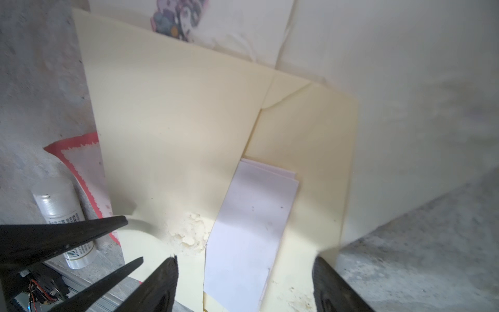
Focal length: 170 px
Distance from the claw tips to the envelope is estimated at 0.084 m.
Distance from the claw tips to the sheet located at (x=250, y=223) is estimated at 0.025 m.
